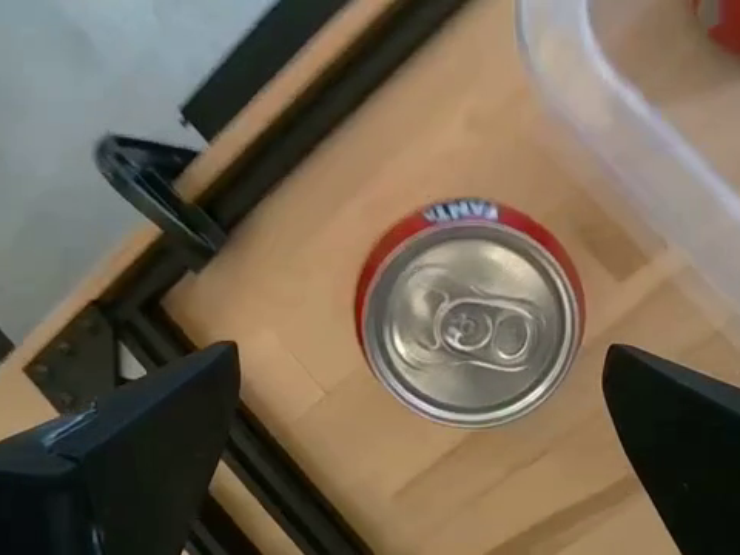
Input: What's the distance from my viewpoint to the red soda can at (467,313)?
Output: Estimated at 13.0 cm.
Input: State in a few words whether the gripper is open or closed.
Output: It is open.
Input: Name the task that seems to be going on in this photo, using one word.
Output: Grasping
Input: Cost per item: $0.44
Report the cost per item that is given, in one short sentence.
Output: The cost per item is $0.44.
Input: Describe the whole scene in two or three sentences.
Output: A red drink can with a silver top stands on a light wooden surface, seen from above between two black gripper fingers. A clear plastic container edge crosses the upper right, with part of a red object in the corner. On the left are black metal frame pieces and a grey floor beyond the wood.
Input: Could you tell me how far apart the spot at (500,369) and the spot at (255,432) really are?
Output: Looks like 17.7 cm.
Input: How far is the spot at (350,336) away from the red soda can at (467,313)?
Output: I get 13.7 cm.
